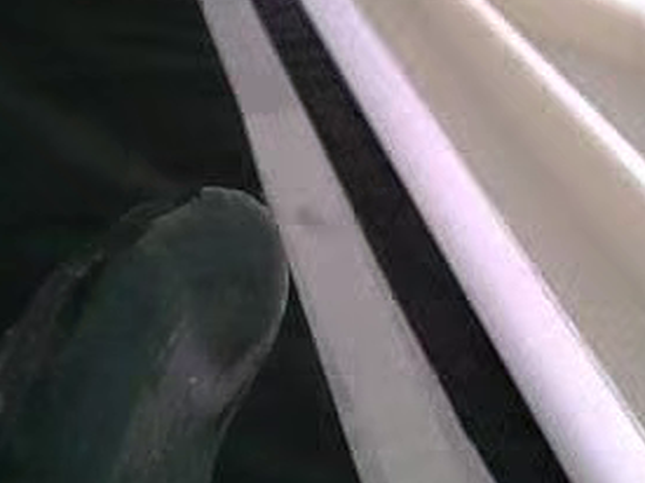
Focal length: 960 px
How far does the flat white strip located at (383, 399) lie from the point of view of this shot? 220 mm
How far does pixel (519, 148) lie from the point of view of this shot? 296 mm
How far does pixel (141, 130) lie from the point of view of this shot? 322 mm
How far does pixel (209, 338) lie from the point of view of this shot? 84 mm
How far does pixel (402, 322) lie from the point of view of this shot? 242 mm
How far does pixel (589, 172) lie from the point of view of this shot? 268 mm
